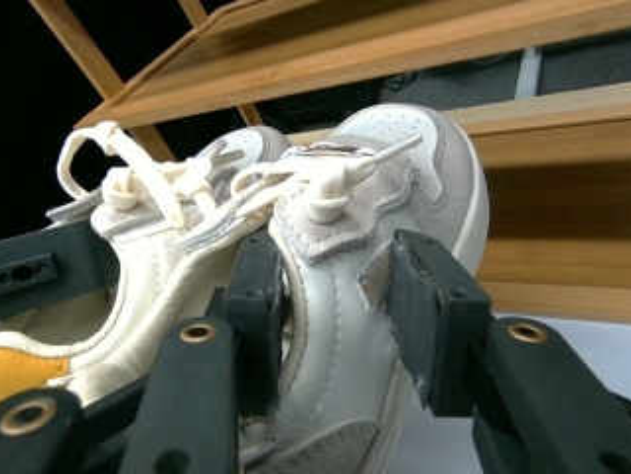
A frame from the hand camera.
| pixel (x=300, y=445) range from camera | 3.4 in |
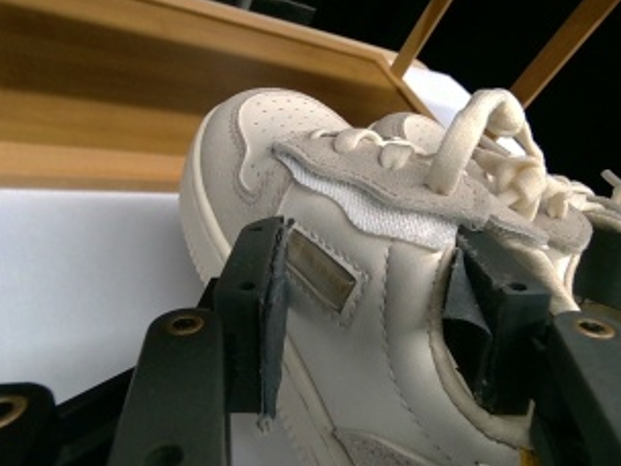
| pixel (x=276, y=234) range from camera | 3.7 in |
